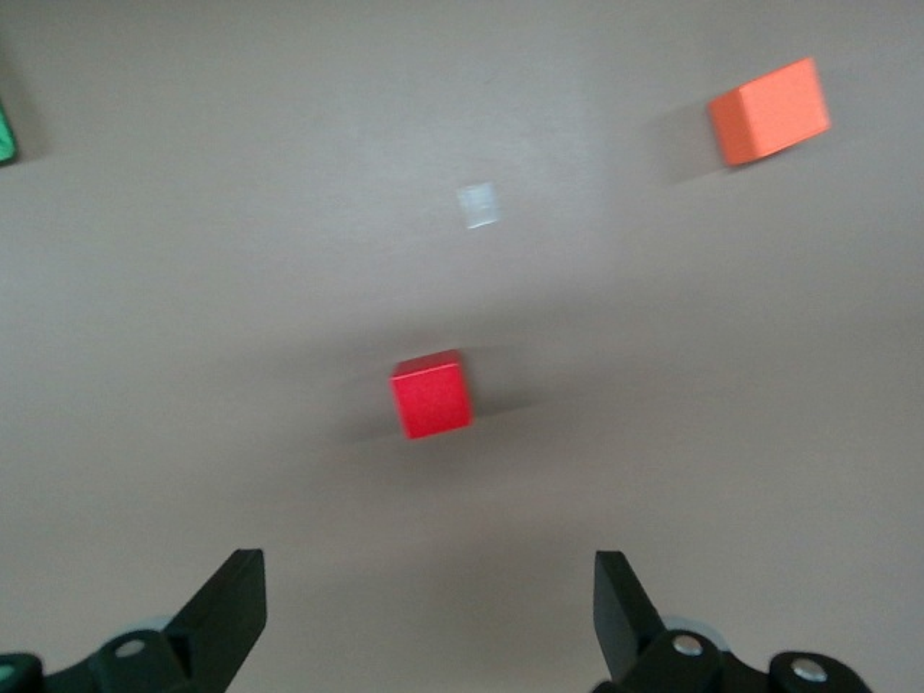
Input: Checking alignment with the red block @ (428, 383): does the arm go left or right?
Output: left
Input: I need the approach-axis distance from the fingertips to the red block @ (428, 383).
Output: 24 centimetres
